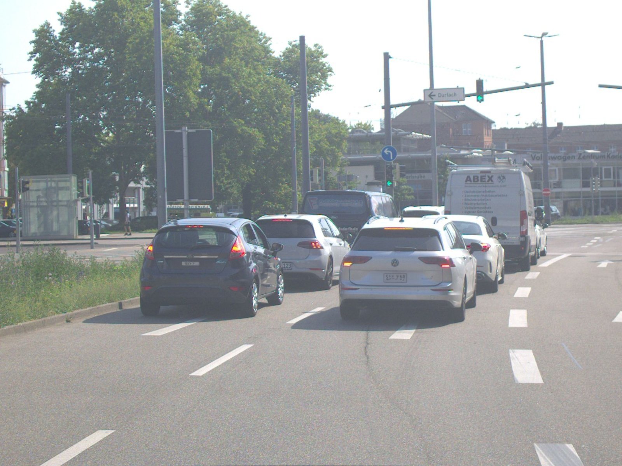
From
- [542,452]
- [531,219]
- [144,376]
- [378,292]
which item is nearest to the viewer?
[542,452]

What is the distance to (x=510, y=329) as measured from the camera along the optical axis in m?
17.6

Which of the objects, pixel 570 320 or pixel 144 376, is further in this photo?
pixel 570 320

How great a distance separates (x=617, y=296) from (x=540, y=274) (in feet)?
22.5

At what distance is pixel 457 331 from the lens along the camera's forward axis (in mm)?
17251

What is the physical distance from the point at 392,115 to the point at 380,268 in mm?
31764

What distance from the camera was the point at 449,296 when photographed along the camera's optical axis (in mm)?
17666

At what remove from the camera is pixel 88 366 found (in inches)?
508

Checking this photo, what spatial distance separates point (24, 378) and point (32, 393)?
2.48 ft

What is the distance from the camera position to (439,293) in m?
17.6

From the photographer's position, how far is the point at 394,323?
18272 mm

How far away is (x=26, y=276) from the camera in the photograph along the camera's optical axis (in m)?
20.8

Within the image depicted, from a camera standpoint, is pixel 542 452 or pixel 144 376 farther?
pixel 144 376

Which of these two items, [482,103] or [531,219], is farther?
[482,103]

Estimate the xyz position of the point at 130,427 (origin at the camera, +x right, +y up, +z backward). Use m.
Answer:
(-1.30, -1.38, -9.52)

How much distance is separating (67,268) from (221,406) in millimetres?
12715

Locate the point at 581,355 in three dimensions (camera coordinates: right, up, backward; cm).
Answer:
(291, -131, -1438)

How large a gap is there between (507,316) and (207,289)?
447 cm

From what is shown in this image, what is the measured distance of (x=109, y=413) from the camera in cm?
1014

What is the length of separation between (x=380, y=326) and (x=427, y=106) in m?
32.0

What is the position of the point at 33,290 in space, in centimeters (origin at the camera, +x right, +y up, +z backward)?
(-398, -82, -1907)

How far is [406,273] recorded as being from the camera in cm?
1756

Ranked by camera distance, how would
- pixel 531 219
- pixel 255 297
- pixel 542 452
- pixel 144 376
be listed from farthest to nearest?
pixel 531 219 > pixel 255 297 > pixel 144 376 > pixel 542 452
